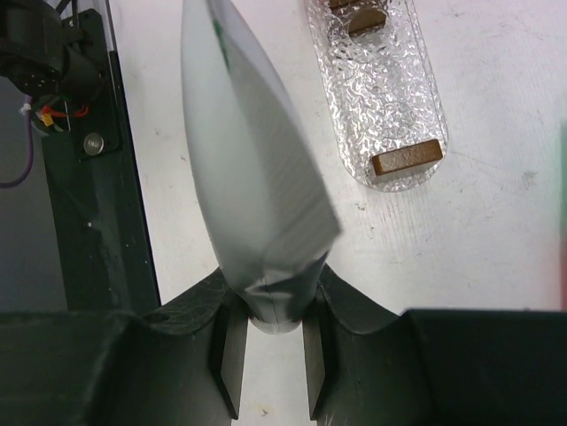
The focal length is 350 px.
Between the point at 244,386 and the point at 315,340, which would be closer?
the point at 315,340

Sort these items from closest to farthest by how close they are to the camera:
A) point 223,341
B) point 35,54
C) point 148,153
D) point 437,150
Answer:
point 223,341
point 437,150
point 35,54
point 148,153

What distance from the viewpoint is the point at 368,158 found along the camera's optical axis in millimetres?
389

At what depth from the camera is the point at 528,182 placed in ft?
1.17

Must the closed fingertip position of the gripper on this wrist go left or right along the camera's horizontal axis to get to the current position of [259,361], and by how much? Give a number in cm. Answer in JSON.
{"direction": "left", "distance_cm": 2.4}

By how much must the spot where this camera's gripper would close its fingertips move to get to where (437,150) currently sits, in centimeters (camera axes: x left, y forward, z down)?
(-13.8, 15.3, -7.2)

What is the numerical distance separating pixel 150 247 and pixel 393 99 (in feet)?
1.13

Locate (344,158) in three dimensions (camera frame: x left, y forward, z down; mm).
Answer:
(-71, 398, -61)

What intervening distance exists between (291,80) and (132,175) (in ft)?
0.78

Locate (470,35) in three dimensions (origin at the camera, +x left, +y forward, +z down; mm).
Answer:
(-206, 376, -192)

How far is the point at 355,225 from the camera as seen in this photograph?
1.290 feet

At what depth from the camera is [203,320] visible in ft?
0.24

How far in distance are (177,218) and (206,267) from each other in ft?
0.24

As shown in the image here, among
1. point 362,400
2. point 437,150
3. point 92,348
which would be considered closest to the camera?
point 92,348

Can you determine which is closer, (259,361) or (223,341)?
(223,341)

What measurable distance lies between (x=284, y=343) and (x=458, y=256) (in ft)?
0.70

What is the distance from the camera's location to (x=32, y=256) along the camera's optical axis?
1.585ft

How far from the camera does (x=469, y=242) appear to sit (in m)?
0.37

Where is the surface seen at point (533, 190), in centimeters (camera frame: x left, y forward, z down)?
(-26.1, 35.7, -2.2)

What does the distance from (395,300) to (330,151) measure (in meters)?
0.18

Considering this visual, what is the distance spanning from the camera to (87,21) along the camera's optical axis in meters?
0.47

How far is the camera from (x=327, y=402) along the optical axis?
0.07m

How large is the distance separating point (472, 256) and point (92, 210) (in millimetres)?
468

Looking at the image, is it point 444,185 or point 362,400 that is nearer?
point 362,400

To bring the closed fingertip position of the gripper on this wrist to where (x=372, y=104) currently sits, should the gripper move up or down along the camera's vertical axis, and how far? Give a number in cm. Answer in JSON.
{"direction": "up", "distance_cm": 13.9}

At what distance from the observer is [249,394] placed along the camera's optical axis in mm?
409

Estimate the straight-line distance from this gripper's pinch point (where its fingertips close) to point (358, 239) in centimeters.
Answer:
25.9
